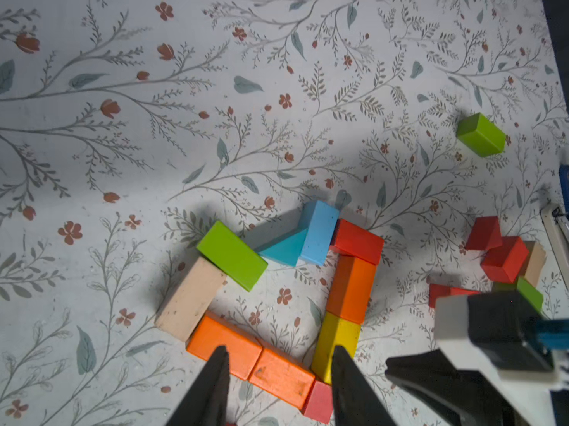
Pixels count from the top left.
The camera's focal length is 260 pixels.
Q1. Which is nearer to us in this shot, pixel (77, 168) or pixel (405, 150)? Use a full sentence.
A1. Between pixel (77, 168) and pixel (405, 150), the one closer to the camera is pixel (77, 168).

Q2. how far away is pixel (531, 269) from the camera in this shot
Use cm. Use a full sentence.
A2. The distance from the camera to pixel (531, 269) comes out to 38 cm.

Q3. From this vantage point, how far off is pixel (11, 55) in cm? Tell me briefly.
A3. Pixel (11, 55) is at a depth of 20 cm.

